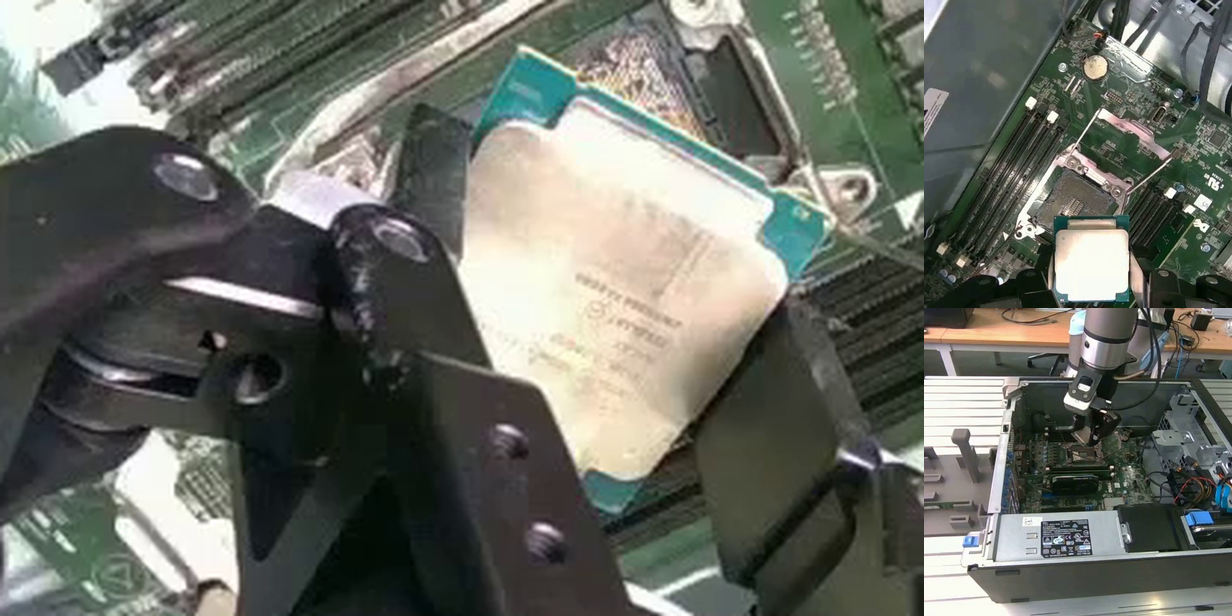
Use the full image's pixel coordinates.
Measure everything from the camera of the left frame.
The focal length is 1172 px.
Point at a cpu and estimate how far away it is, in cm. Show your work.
Location: (623, 289)
Endpoints: (463, 173), (731, 371)
Span in pixels = √((731 − 463)² + (371 − 173)²) = 333 px
Actual span ≈ 4.3 cm
Distance = focal length × actual span ÷ span in pixels = 1172 × 4.3 ÷ 333 = 15.1 cm
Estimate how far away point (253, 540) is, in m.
0.105
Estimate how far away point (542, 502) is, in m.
0.082
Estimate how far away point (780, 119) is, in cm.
21.8
